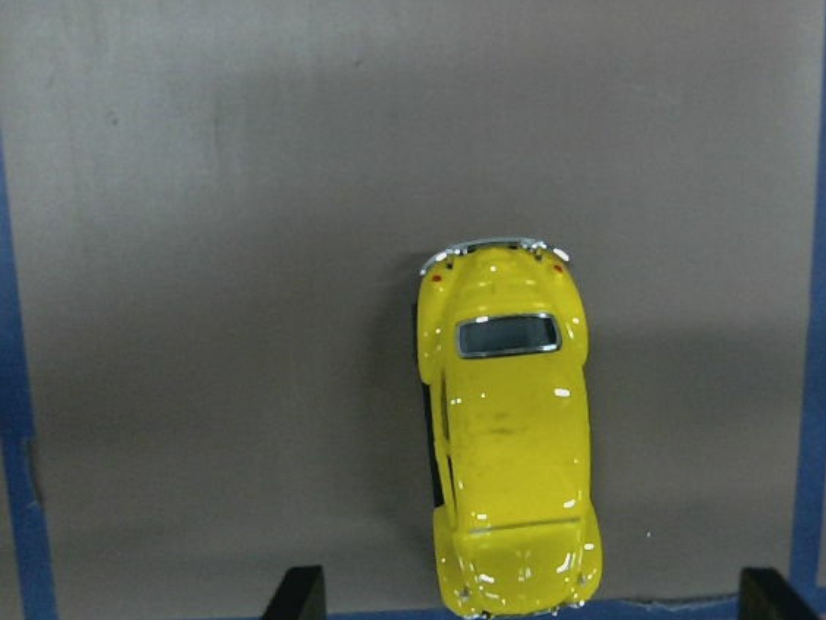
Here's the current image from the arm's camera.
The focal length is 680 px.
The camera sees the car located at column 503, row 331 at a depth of 17.4 cm.
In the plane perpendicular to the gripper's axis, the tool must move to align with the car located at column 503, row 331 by 0.5 cm left and 5.8 cm up.
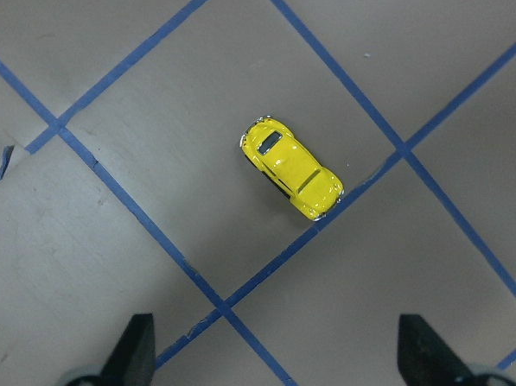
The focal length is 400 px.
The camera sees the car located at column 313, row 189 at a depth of 36.7 cm.
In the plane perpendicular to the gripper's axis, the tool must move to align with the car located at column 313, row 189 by 5.1 cm right and 2.5 cm up.
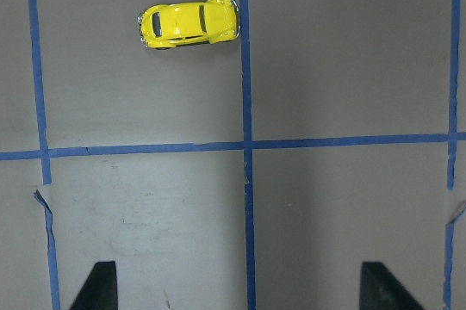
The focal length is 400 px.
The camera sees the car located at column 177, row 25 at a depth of 42.3 cm.
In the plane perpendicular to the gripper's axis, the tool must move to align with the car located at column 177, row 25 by 4.4 cm left and 13.6 cm up.
